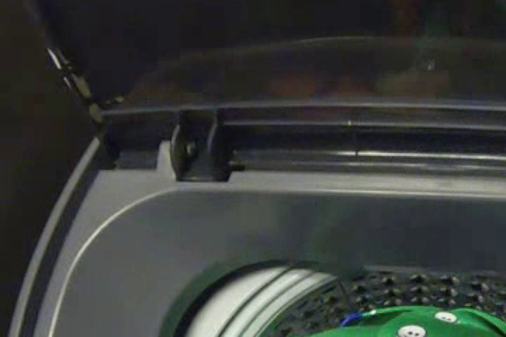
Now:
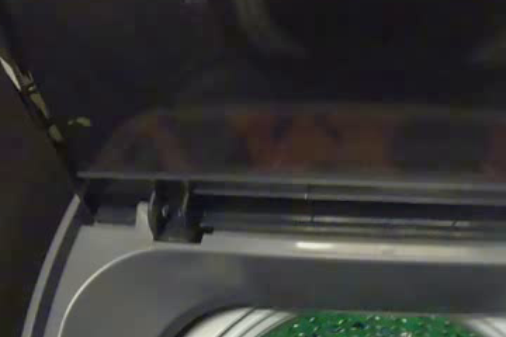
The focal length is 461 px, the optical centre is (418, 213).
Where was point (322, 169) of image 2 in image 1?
[370, 96]
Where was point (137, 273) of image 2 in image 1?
[154, 221]
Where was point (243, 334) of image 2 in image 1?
[274, 299]
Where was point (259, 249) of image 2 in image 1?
[296, 186]
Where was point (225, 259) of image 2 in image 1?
[256, 199]
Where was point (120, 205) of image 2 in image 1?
[141, 149]
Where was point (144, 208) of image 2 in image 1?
[166, 146]
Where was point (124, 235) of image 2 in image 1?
[143, 178]
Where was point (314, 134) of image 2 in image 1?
[361, 53]
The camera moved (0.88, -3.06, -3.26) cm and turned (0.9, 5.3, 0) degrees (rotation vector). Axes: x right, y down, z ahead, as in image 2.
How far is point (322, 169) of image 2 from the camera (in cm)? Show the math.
In image 1: (370, 96)
Lens distortion: too large to triangulate
Depth ~ 22.6 cm
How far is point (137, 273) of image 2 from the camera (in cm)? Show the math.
In image 1: (154, 221)
Lens distortion: too large to triangulate
Depth ~ 22.4 cm
